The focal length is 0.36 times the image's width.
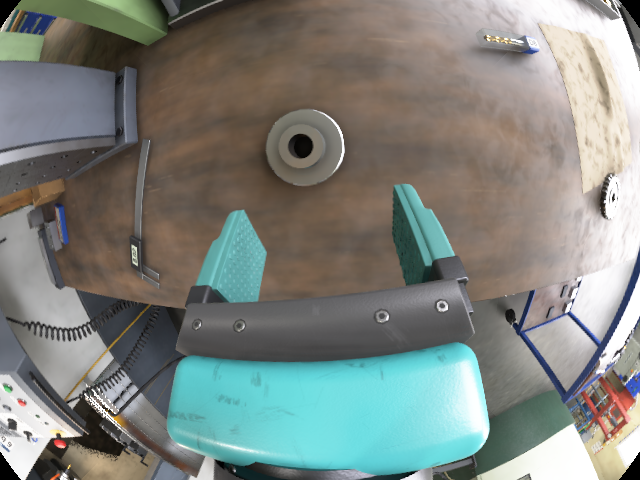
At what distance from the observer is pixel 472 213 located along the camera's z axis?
23.1 centimetres

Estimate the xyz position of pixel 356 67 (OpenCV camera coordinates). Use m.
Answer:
(0.038, -0.178, 0.190)

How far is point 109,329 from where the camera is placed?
827mm

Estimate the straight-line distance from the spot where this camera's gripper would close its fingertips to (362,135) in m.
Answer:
0.135

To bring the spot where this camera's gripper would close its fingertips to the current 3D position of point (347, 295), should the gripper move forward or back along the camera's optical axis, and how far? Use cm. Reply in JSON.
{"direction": "back", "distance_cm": 6.4}

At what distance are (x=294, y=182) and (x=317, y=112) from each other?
0.075 meters

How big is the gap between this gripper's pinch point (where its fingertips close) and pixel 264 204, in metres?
0.139

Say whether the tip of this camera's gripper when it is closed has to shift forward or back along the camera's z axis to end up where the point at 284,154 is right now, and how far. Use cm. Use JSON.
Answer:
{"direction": "forward", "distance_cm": 7.3}

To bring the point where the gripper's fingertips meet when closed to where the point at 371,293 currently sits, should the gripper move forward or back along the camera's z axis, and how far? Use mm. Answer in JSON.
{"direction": "back", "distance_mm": 65}

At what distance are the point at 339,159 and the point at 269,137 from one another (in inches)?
2.95

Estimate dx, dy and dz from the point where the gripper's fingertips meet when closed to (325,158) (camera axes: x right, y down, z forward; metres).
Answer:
(0.004, -0.071, 0.088)

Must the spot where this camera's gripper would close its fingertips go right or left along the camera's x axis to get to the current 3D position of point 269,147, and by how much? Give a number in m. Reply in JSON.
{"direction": "left", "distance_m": 0.053}

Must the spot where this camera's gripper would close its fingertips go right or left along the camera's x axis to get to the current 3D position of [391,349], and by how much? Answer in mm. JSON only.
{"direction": "right", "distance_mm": 17}

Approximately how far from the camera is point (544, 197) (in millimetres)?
208

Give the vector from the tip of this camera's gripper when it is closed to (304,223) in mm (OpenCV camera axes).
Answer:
(-18, -8, 124)

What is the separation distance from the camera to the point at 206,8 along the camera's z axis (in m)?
0.152

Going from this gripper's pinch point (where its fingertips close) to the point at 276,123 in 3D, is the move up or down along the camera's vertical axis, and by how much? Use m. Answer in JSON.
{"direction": "up", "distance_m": 0.107}

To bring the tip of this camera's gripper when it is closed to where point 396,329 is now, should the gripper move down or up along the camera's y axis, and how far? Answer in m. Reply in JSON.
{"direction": "down", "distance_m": 0.034}

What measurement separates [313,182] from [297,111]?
0.075m

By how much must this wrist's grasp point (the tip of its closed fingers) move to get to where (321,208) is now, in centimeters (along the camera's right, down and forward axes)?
(0.0, -2.4, 11.6)
